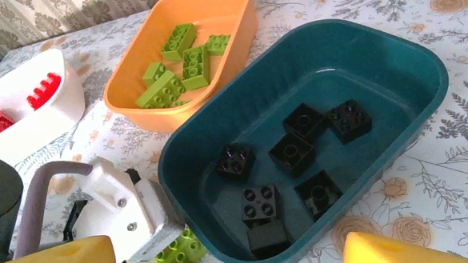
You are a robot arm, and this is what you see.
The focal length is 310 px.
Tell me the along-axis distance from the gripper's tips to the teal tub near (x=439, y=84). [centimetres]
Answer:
~16.6cm
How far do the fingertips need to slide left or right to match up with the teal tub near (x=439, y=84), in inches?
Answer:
Right 6.7in
